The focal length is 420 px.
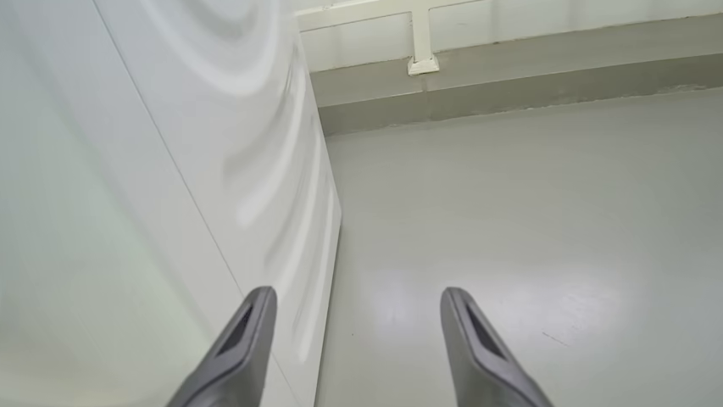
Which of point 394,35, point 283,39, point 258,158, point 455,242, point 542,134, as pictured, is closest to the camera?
point 258,158

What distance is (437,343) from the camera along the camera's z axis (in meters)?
0.535

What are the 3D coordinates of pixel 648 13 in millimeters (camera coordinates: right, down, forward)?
(749, -492, 1174)

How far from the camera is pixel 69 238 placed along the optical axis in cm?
21.8

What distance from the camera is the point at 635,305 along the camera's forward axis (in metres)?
0.536

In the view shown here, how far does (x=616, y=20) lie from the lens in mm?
1188

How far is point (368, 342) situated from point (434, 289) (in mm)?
132

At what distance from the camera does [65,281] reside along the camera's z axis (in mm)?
238

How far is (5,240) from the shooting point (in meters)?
0.220

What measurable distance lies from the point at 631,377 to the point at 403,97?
0.769 meters

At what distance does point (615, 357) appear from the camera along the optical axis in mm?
479

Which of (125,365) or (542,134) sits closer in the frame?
(125,365)

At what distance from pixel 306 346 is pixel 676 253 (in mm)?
538

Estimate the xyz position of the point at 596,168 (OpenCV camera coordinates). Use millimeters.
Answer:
(430, -63, 797)

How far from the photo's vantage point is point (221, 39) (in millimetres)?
341

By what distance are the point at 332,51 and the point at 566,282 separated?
92.9 cm

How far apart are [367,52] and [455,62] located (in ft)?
0.810

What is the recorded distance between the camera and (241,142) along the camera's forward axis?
35.5cm

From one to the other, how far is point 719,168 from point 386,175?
58.6cm

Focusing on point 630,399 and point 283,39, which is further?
point 283,39

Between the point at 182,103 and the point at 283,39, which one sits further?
the point at 283,39

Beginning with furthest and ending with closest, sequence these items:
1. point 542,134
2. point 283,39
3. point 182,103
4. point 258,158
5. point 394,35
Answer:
point 394,35
point 542,134
point 283,39
point 258,158
point 182,103

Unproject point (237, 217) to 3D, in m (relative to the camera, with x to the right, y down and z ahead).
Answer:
(-0.098, 0.011, 0.327)
